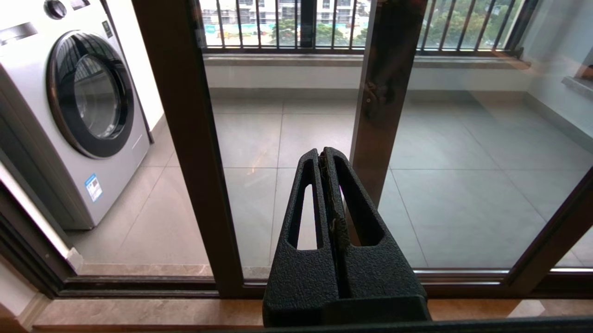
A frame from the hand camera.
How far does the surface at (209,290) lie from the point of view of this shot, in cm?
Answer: The surface at (209,290) sits about 100.1 cm away.
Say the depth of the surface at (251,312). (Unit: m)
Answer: 0.958 m from the camera.
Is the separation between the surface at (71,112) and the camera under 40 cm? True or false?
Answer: False
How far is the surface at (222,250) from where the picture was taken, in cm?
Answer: That's 81.8 cm.
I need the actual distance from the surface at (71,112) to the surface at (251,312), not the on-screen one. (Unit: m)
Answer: Looks like 0.906 m.
